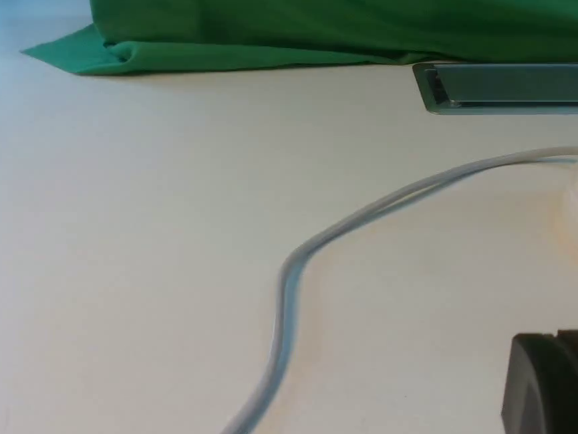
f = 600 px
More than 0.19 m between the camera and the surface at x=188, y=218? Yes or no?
Yes.
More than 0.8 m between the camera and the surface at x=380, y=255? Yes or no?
No.
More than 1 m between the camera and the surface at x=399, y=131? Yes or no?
No.
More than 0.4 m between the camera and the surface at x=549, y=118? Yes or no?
Yes.
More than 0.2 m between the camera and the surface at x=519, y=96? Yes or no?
Yes.
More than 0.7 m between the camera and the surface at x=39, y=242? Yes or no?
No.
